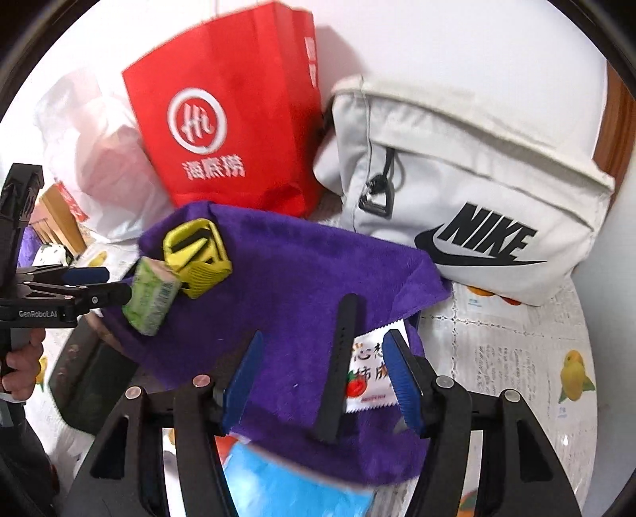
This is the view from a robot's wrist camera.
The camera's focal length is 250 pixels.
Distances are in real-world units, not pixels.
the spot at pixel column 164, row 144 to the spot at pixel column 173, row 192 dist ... 8.7 centimetres
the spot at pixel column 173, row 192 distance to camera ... 31.4 centimetres
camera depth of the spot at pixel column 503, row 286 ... 20.6 centimetres
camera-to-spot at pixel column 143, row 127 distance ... 22.2 centimetres
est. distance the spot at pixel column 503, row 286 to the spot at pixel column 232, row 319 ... 28.0 centimetres
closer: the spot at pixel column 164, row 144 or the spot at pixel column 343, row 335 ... the spot at pixel column 343, row 335
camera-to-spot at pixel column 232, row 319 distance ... 22.7 centimetres
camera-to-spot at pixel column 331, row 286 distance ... 24.6 centimetres
